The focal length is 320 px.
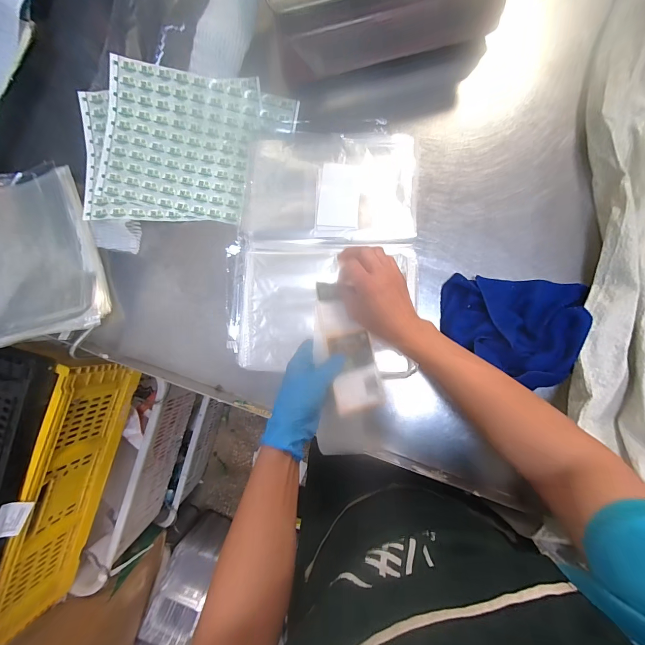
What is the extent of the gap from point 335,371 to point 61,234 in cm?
50.8

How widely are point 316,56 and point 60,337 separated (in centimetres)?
58.0

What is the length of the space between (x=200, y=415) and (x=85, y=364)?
484mm

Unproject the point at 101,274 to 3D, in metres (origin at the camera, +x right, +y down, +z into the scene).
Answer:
(-0.367, -0.079, 0.526)

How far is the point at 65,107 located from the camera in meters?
0.57

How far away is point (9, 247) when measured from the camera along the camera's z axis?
1.686 ft

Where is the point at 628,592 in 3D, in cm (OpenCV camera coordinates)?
(19.3, 16.9, 19.9)

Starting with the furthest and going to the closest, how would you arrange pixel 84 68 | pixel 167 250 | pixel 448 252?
1. pixel 84 68
2. pixel 167 250
3. pixel 448 252

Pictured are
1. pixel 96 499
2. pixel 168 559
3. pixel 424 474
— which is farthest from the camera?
pixel 168 559

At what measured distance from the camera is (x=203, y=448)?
1180mm

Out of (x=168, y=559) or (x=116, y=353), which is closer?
(x=116, y=353)

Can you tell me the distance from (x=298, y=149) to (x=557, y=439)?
0.51 m

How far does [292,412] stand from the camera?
0.37 metres

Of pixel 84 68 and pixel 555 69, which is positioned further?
pixel 84 68

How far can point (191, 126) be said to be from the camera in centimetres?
50.3

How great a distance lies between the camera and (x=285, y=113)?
0.51 meters

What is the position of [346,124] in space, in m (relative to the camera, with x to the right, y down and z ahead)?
(0.039, -0.320, 0.513)

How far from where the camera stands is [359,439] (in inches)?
16.97

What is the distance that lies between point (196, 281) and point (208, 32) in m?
0.36

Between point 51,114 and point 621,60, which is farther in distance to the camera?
point 51,114

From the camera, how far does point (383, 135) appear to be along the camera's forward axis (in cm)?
48.3

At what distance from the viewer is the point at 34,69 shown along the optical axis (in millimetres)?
537

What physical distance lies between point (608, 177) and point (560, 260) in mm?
116
